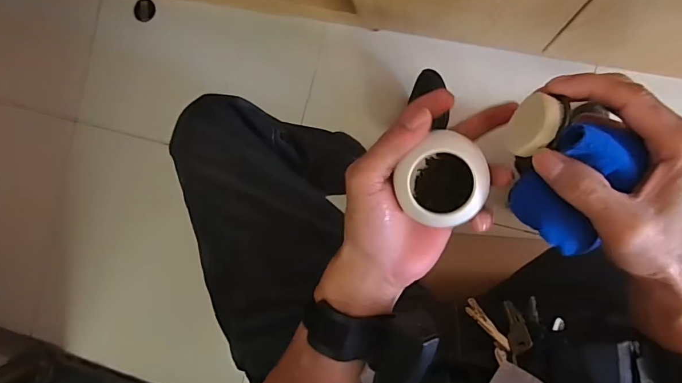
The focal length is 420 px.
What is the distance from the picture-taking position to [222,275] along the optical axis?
0.47 metres

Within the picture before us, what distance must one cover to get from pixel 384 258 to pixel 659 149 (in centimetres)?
17.5

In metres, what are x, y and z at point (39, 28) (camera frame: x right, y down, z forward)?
(-1.027, -0.557, 1.456)

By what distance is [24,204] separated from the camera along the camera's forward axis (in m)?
1.48

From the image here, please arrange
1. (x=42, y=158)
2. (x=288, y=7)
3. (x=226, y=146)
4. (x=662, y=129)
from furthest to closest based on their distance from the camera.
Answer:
(x=42, y=158)
(x=288, y=7)
(x=226, y=146)
(x=662, y=129)

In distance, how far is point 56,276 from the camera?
108.6 centimetres

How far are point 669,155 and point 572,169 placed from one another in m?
0.05

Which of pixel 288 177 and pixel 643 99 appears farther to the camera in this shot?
pixel 288 177

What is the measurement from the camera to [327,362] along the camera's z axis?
1.013ft

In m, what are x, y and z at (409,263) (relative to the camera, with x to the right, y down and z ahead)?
(0.049, 0.051, 0.299)

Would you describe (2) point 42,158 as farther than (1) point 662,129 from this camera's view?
Yes

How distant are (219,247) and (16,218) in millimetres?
1346

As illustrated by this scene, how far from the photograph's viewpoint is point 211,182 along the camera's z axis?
48.9 centimetres

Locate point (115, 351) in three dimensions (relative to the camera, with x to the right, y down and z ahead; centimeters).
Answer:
(-56.3, 40.2, 107.8)

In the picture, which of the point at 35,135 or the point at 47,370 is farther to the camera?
the point at 35,135

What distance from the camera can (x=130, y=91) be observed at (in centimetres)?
108.4

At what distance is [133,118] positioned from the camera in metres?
1.07

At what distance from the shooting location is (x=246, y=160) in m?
0.50

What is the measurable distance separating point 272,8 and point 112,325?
881mm

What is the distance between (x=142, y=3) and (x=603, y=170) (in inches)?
44.46

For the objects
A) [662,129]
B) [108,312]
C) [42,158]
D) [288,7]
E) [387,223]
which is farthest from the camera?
[42,158]

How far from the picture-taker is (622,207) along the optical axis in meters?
0.22

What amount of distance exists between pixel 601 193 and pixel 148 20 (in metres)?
1.12
